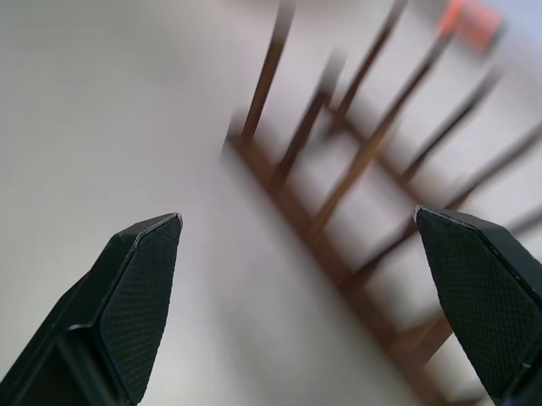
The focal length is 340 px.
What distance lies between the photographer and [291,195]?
0.680ft

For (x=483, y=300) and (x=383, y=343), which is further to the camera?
(x=383, y=343)

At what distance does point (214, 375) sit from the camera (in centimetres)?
15.3

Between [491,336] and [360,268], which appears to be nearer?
[491,336]

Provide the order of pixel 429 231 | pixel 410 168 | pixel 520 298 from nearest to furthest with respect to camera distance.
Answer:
pixel 520 298, pixel 429 231, pixel 410 168

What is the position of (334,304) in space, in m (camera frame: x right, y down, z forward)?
(0.040, 0.059, 0.193)

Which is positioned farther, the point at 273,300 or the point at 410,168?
the point at 410,168

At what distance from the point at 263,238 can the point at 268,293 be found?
0.113 ft

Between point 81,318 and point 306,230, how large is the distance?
0.157 m

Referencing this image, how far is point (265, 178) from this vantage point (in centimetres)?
21.5

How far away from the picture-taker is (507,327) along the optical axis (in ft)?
0.212

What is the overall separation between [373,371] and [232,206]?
0.123 m

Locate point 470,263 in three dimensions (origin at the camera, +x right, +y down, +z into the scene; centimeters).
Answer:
(4.7, 1.4, 7.6)

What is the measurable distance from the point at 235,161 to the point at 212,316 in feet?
0.348

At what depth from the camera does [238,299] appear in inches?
6.99

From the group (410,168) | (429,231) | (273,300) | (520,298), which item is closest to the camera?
(520,298)

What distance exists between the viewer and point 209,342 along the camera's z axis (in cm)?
16.0

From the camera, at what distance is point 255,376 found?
0.521 feet

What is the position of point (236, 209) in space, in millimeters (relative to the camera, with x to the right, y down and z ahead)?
(-19, 4, 211)

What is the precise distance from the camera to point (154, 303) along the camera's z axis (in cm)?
8.0

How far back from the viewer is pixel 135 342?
0.069 metres

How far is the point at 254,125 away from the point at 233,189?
0.184ft

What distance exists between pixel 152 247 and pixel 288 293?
0.400 feet
